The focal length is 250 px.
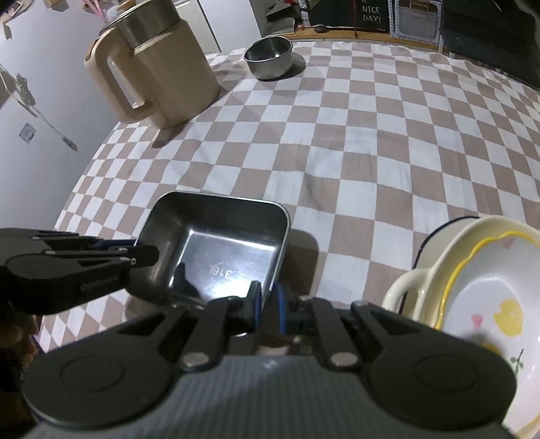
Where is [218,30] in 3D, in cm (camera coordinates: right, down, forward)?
(-45.3, -170.1, 159.4)

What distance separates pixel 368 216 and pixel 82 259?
0.231 metres

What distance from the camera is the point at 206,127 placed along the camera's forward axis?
0.342 metres

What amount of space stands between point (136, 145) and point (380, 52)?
0.472 meters

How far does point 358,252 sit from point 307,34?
1990mm

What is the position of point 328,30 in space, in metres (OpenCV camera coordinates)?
(0.436, -1.519, 1.421)

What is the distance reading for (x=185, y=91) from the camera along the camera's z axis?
0.327 m

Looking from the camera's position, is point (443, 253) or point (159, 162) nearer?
point (443, 253)

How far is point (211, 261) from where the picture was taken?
0.724 feet

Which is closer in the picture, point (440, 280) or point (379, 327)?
point (379, 327)

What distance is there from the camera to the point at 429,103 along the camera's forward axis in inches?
10.50

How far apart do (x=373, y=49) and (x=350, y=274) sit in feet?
1.383

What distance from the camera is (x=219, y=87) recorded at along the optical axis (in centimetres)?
38.1

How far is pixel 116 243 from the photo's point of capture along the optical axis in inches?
7.35

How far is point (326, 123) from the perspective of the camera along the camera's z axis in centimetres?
28.8

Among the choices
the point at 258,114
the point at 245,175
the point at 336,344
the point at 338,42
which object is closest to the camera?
the point at 336,344

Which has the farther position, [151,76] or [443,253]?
[151,76]

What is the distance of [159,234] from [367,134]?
25.2 cm

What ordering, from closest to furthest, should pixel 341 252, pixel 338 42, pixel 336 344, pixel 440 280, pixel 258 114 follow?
pixel 336 344 < pixel 440 280 < pixel 341 252 < pixel 258 114 < pixel 338 42

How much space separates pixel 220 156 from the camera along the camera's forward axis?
30.4 cm

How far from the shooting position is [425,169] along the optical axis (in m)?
0.227

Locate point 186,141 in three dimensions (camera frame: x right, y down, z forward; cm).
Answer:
(-12.6, -13.2, 33.9)

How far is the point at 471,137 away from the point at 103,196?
543mm
